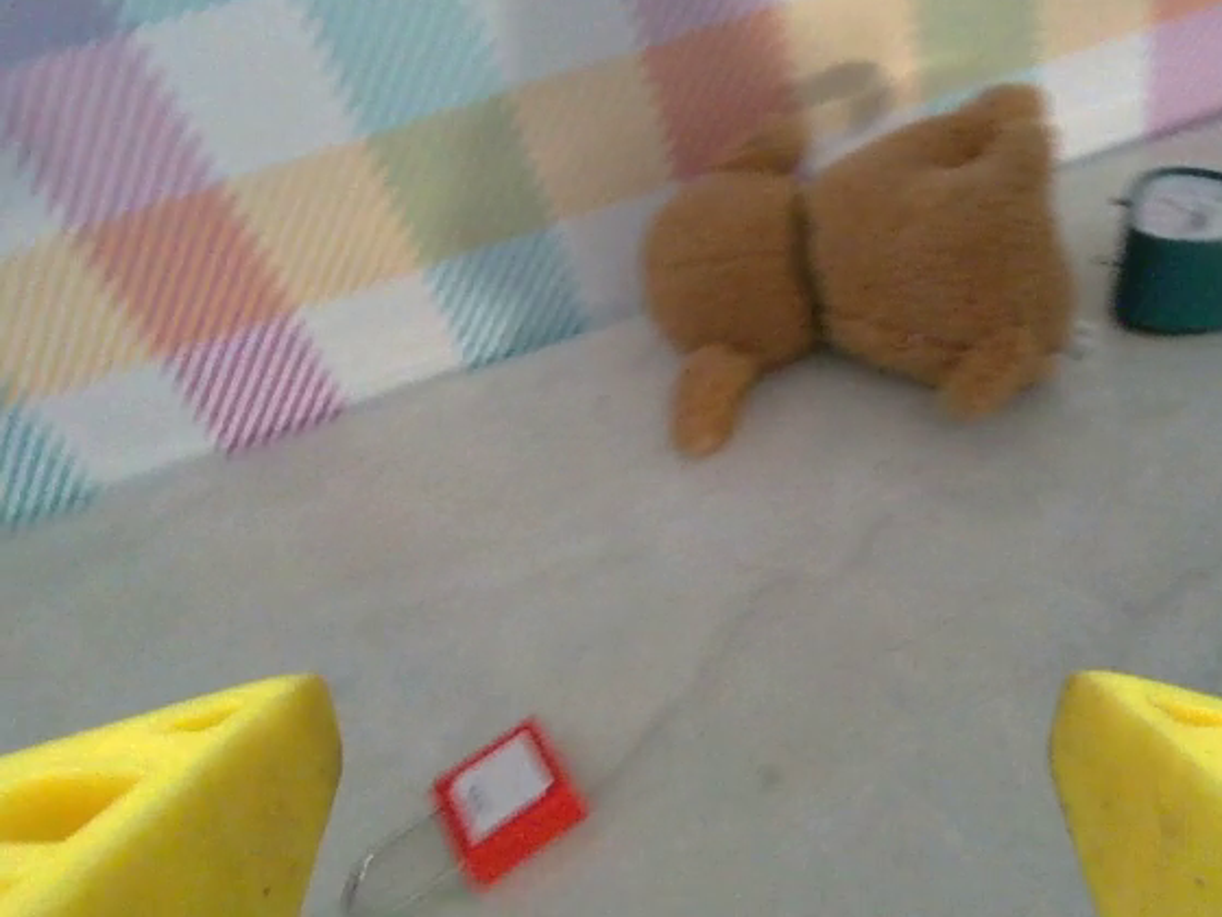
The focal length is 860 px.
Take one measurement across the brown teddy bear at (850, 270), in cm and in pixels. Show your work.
Real span ≈ 21.6 cm
Endpoints: (647, 300), (1059, 241)
Span in the image = √((1059 - 647)² + (300 - 241)²) = 416 px
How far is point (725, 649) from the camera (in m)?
0.357
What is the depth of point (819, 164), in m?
0.582
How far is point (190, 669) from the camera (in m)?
0.420
